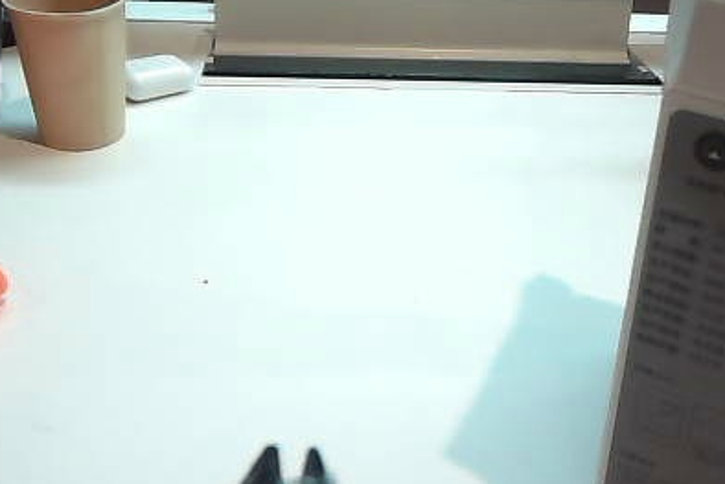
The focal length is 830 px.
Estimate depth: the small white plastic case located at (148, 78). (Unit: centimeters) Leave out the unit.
60.6
